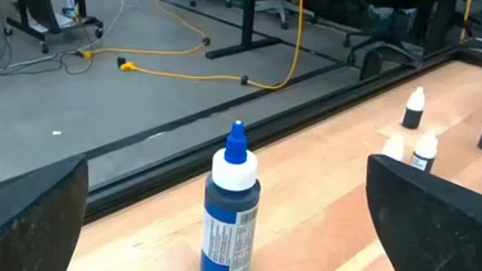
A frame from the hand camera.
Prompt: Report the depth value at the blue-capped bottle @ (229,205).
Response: About 0.247 m.

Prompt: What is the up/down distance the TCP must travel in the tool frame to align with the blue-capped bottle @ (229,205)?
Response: Should be 0.086 m down.

